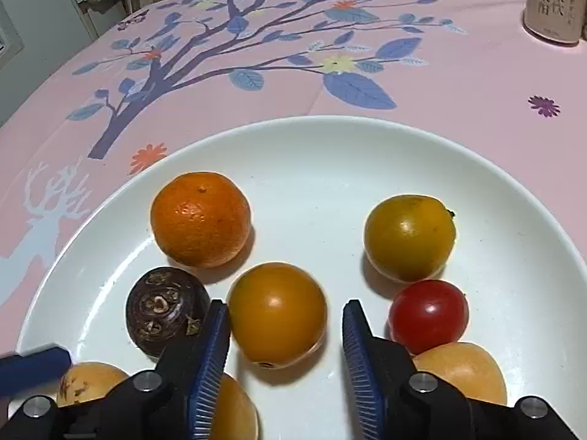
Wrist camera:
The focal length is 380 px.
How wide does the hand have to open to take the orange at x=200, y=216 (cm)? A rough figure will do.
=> 5 centimeters
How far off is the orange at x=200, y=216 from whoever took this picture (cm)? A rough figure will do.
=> 16 centimeters
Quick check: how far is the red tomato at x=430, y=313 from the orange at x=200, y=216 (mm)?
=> 102 millimeters
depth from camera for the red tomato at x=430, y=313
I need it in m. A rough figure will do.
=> 0.13 meters
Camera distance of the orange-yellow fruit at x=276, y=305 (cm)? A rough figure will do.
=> 13 centimeters
